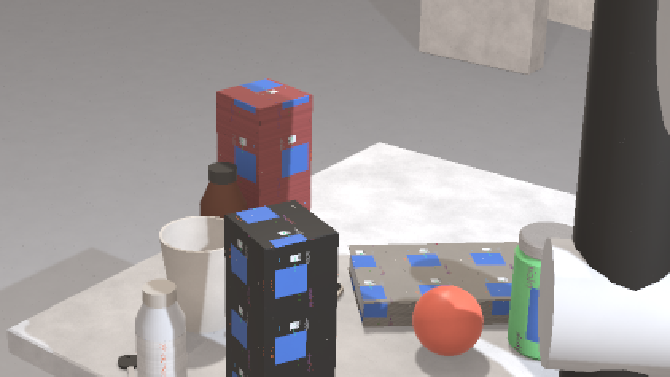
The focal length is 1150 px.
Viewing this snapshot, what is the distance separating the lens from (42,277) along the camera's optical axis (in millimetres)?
2543

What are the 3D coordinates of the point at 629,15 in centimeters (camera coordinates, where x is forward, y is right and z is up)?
(80.7, 20.1, 12.0)

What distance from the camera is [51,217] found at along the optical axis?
2834 millimetres

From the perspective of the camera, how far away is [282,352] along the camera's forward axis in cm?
96.0

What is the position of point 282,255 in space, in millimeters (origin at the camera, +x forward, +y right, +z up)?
(924, -42, -54)

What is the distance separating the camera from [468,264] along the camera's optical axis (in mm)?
1239

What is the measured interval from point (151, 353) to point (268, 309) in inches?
5.58

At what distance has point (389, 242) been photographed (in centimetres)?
134.6

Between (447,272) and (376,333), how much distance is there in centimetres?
11.4

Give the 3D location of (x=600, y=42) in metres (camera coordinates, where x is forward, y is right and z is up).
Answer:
(0.831, 0.187, 0.104)

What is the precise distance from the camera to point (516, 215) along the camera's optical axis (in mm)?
1424

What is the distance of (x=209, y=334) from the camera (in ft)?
3.750

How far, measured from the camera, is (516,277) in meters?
1.105

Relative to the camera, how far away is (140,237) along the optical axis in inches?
107.96
